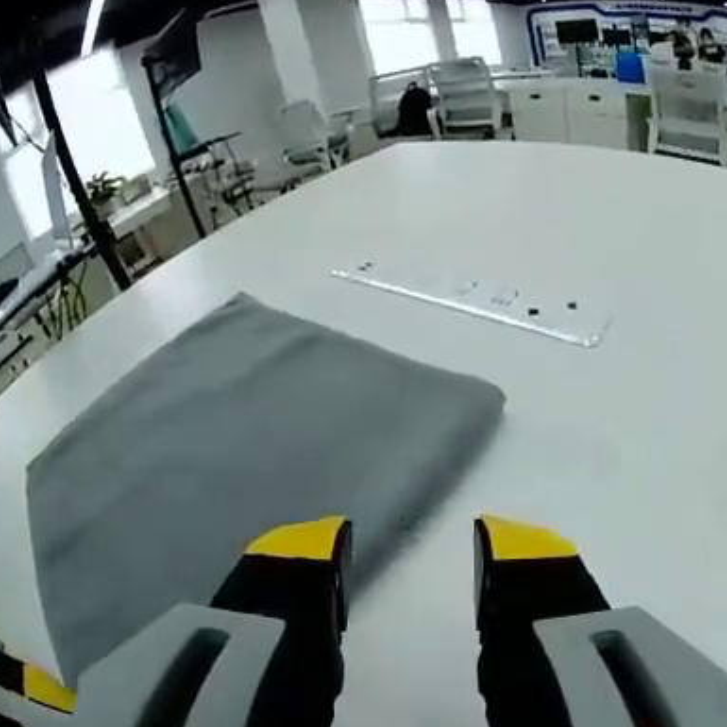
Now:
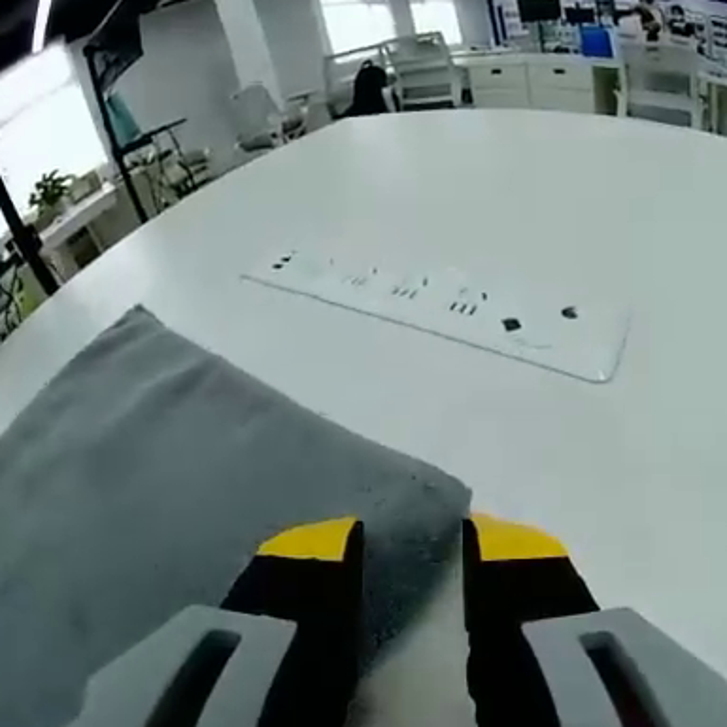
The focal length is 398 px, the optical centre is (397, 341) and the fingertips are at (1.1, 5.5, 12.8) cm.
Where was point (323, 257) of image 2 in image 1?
[398, 263]
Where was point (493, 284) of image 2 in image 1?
[525, 282]
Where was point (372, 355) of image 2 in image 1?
[440, 327]
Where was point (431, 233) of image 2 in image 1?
[479, 249]
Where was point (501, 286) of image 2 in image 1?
[531, 284]
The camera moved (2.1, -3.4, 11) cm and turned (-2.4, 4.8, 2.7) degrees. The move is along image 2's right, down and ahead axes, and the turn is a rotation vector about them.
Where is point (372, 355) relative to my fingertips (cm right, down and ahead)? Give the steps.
In image 1: (440, 327)
Lens distortion: small
Without the rotation = (440, 327) rotated by (2.4, -4.8, -2.7) degrees = (405, 309)
Shift in y = 309 - 355 = -46 px
Pixels from centre = 309 - 341 = -32 px
Depth = (focal length · move down - pixels from centre · move ahead) / shift = (398 · (-3.4) - (-32) · 11) / (-46) = (-1353.2 - (-352)) / (-46) = -1001.2 / (-46) = 21.8 cm
Right of the camera = (x - centre x) · depth / focal length = (372 - 397) · 21.8 / 398 = -1.4 cm
Down from the camera = (y - centre y) · depth / focal length = (355 - 341) · 21.8 / 398 = 0.8 cm
From the fingertips = (right, down, depth) - fingertips = (-1.4, 0.8, 21.8) - (1.1, 5.5, 12.8) = (-2.5, -4.7, 9.0) cm
Between the fingers? no
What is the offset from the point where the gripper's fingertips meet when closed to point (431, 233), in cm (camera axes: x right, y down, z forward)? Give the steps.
In image 1: (479, 249)
Lens distortion: too large to triangulate
Estimated depth ≈ 31.0 cm
Right of the camera ≈ 2.7 cm
Down from the camera ≈ -8.7 cm
From the fingertips = (right, down, depth) - fingertips = (2.7, -8.7, 31.0) - (1.1, 5.5, 12.8) = (1.6, -14.2, 18.2) cm
Between the fingers? no
